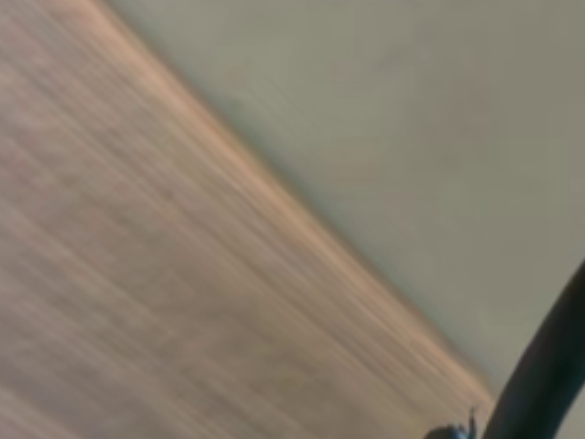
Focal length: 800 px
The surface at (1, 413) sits 193 millimetres from the camera.
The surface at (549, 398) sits 73 millimetres from the camera.
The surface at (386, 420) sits 259 millimetres from the camera.
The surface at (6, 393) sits 196 millimetres from the camera.
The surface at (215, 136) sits 264 millimetres from the camera.
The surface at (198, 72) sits 257 millimetres from the camera.
